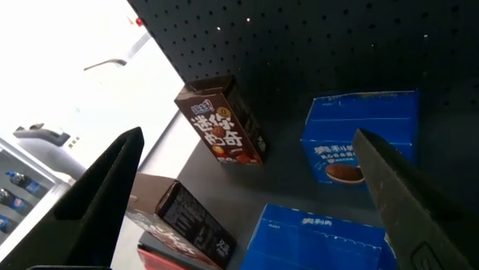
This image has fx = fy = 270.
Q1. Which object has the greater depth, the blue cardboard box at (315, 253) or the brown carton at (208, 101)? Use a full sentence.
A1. Between the blue cardboard box at (315, 253) and the brown carton at (208, 101), the more distant from the lens is the brown carton.

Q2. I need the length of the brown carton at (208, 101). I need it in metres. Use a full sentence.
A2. The longest visible dimension of the brown carton at (208, 101) is 0.152 metres.

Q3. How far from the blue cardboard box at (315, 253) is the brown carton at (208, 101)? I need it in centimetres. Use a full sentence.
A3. The estimated distance from the blue cardboard box at (315, 253) to the brown carton at (208, 101) is 23.3 centimetres.

